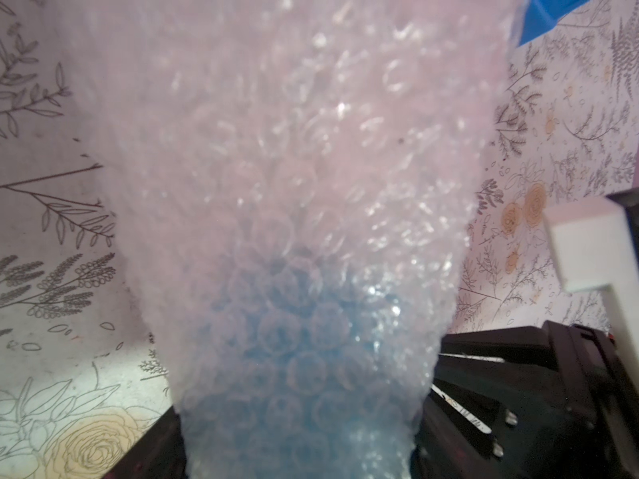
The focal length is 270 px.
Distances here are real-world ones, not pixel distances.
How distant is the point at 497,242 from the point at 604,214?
0.151 meters

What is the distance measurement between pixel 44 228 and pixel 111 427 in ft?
0.281

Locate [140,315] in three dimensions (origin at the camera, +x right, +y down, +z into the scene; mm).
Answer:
(-78, 31, 112)

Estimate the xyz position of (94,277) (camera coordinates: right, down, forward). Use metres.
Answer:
(-0.091, 0.014, 0.103)

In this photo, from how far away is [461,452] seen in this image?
6.4cm

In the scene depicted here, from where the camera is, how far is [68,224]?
0.097 m

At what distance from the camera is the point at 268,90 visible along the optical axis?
49 mm

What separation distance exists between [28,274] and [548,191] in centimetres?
37.4

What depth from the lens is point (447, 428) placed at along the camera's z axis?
71mm

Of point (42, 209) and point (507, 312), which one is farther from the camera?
point (507, 312)

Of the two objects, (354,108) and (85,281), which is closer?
(354,108)

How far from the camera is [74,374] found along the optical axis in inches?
4.08

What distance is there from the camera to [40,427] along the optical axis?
0.100 m

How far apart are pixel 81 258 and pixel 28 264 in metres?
0.016

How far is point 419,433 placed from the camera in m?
0.076

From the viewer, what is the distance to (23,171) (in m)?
0.089

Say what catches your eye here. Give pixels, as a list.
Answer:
- wrapped wine glass [295,373]

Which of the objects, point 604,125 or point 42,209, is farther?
point 604,125
